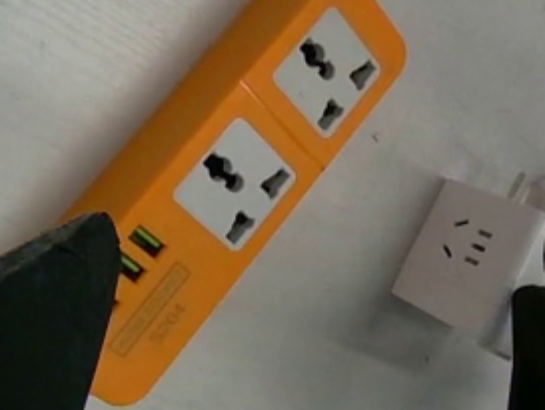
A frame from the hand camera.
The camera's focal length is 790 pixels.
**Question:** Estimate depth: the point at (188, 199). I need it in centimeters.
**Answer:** About 25 cm.

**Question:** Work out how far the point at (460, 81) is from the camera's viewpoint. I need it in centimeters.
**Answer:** Approximately 34 cm.

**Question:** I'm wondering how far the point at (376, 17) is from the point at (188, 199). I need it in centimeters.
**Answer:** Estimated: 9 cm.

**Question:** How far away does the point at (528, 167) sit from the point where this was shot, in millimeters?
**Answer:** Roughly 386 mm from the viewpoint.

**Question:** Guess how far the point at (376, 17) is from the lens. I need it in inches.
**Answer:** I'd estimate 11 in.

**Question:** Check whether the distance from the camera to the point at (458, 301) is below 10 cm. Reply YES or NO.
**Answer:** NO

